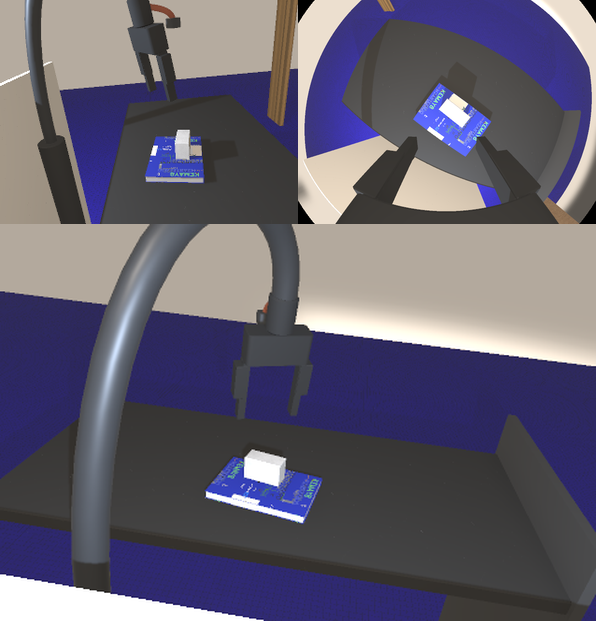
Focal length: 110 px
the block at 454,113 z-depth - 284 millimetres
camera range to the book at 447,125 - 336 millimetres
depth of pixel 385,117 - 355 millimetres
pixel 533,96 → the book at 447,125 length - 383 millimetres
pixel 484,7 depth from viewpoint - 1283 millimetres
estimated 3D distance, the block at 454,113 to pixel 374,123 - 312 millimetres
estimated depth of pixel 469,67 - 354 millimetres
